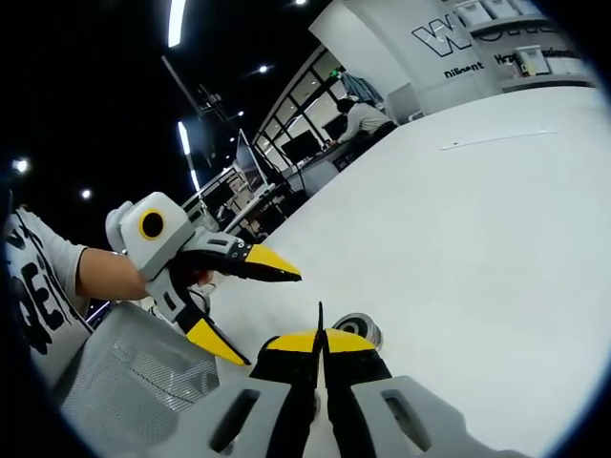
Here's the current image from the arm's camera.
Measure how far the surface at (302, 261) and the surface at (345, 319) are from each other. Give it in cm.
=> 19.7
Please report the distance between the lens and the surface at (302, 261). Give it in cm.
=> 34.5
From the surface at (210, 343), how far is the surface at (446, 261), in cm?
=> 21.2
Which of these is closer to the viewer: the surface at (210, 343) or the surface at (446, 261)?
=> surface at (210, 343)
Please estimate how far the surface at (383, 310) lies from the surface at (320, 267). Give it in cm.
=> 14.1
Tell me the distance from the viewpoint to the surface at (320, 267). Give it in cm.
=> 29.1
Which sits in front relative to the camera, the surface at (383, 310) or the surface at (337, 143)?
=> surface at (383, 310)
